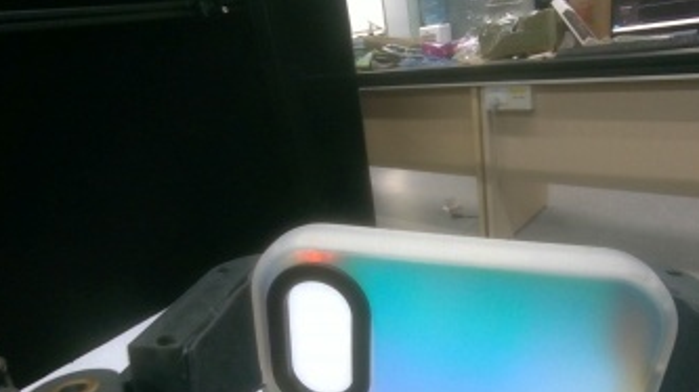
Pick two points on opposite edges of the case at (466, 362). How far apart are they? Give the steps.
Real size ~ 7.0 cm
Endpoints: (261, 362), (666, 362)
Size in the image = 666 - 261 = 405 px
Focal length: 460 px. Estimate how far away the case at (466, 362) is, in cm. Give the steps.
Depth = focal length * real size / size in the image = 460 * 7.0 / 405 = 8.0 cm
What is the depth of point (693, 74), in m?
1.048
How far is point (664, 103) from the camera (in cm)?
132.2
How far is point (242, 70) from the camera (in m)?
1.359
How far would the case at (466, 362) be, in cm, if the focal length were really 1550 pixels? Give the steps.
Depth = focal length * real size / size in the image = 1550 * 7.0 / 405 = 26.8 cm
